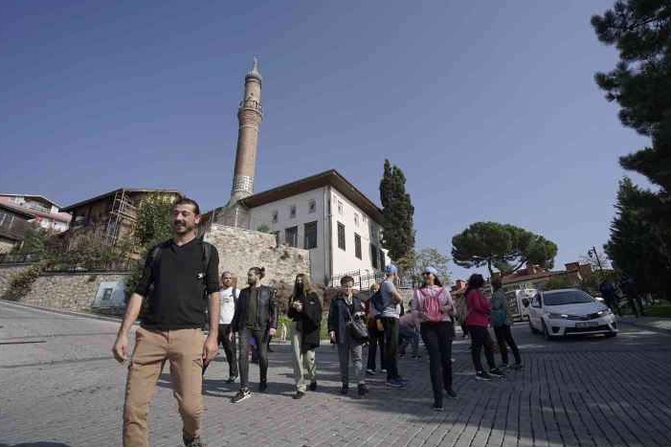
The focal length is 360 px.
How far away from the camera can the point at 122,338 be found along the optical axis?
2549 millimetres

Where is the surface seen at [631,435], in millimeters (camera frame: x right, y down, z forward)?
(2741, 1965, 3265)

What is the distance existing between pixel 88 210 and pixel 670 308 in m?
48.6

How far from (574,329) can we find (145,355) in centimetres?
1042

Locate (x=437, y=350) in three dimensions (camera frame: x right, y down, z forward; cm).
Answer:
(136, 168, 471)

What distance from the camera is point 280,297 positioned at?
23209 millimetres

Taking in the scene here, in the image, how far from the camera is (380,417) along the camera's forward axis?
165 inches

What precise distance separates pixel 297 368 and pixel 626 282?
14.8 m

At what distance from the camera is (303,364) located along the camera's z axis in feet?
19.1

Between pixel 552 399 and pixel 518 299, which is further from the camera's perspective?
pixel 518 299

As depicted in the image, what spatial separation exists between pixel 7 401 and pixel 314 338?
4.26 metres

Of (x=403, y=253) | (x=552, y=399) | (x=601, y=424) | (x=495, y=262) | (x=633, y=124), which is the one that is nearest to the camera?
(x=601, y=424)

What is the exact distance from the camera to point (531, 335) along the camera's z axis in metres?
12.2

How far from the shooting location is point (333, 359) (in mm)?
9255

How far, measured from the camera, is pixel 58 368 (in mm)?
7380

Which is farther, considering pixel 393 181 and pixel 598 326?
pixel 393 181

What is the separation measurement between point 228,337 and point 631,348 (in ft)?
28.0

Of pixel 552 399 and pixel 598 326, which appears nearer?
pixel 552 399

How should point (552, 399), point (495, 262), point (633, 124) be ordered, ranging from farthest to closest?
1. point (495, 262)
2. point (633, 124)
3. point (552, 399)

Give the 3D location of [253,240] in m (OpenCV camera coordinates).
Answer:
(-5.73, 1.19, 25.19)

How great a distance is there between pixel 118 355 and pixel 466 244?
50.6 m

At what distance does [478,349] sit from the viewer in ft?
20.3

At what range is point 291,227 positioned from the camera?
30.1 meters
